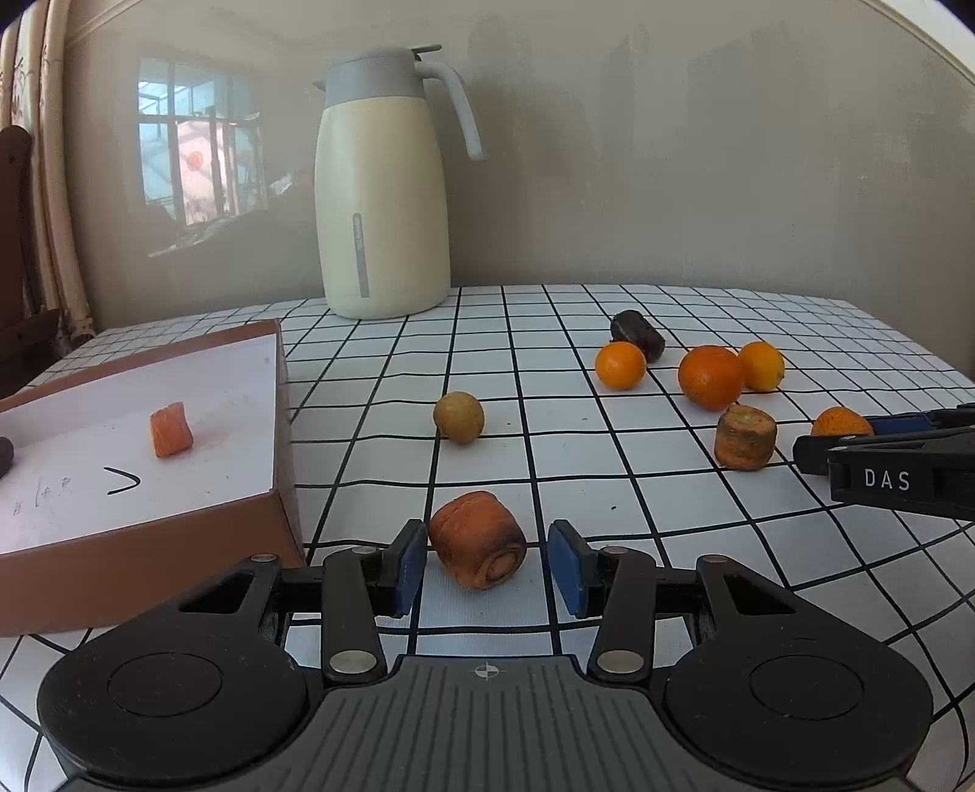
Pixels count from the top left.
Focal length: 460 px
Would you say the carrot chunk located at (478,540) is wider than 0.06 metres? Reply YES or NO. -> NO
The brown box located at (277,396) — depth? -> About 0.198 metres
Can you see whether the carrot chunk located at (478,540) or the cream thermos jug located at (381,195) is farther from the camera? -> The cream thermos jug
